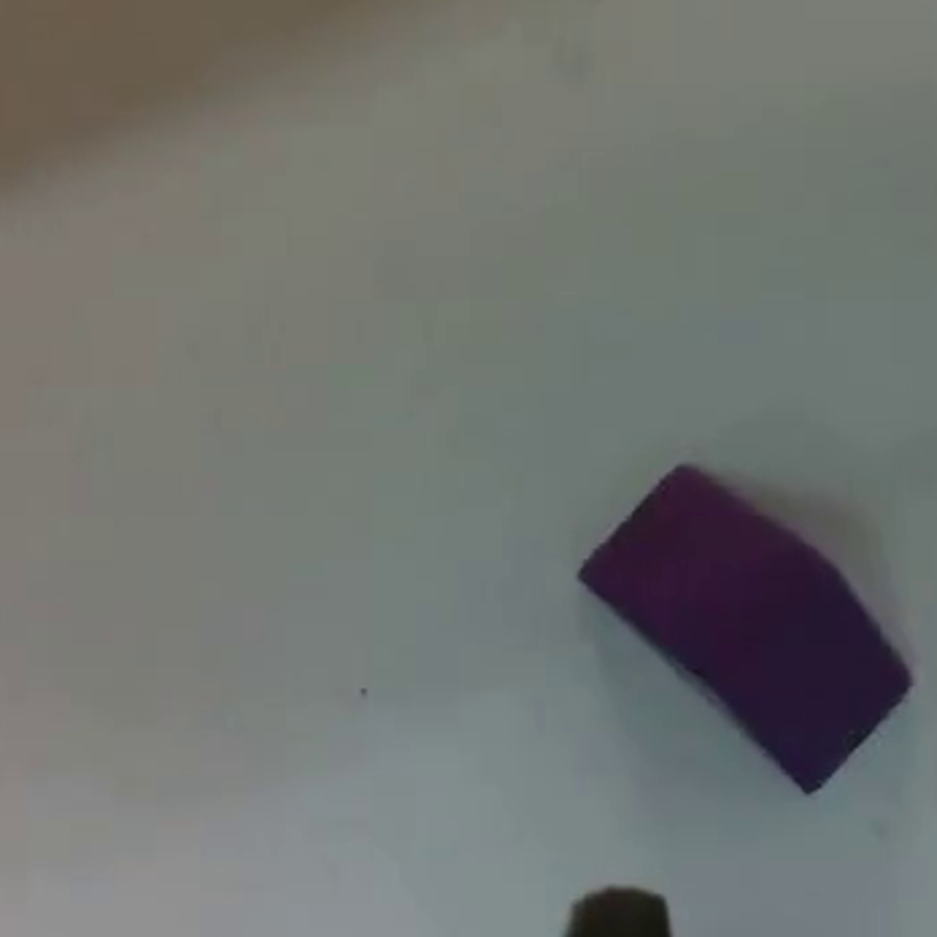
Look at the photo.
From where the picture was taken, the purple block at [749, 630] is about 29 centimeters away.
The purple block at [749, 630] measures 3 centimeters across.
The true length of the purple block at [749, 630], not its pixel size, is 6 centimeters.
